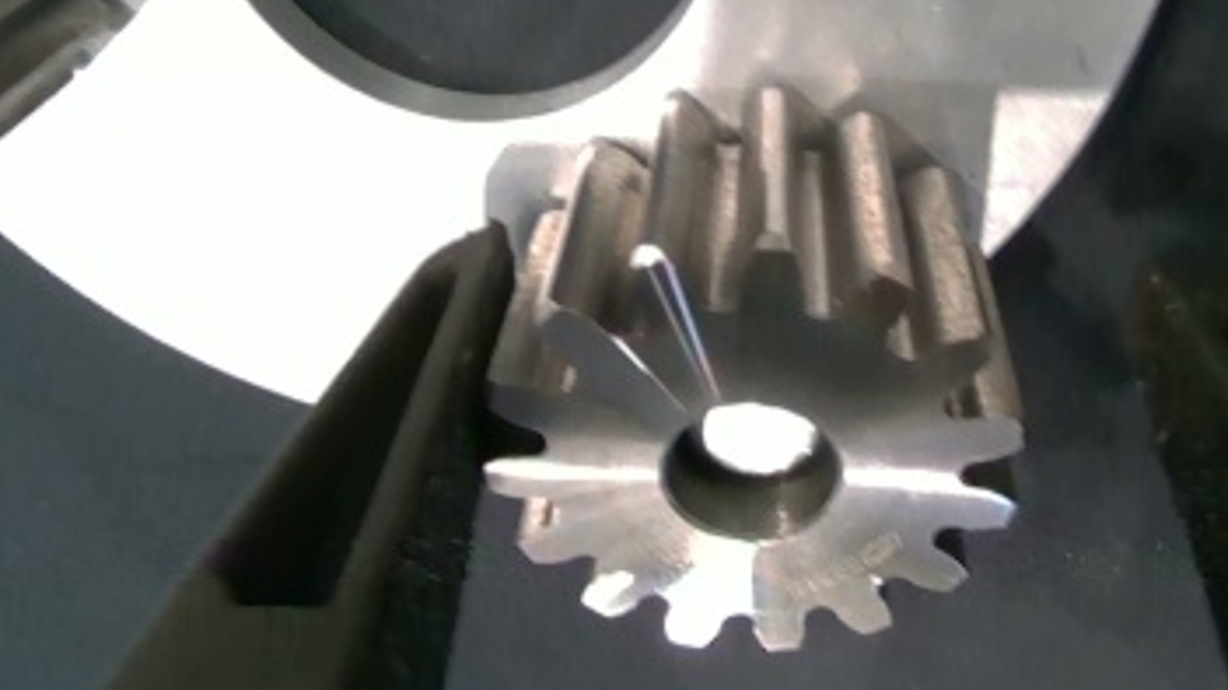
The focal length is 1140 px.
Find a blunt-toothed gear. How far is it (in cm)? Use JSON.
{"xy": [753, 373], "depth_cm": 10.1}
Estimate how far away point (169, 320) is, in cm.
13.4
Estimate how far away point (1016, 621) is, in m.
0.177
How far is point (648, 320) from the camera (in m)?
0.100
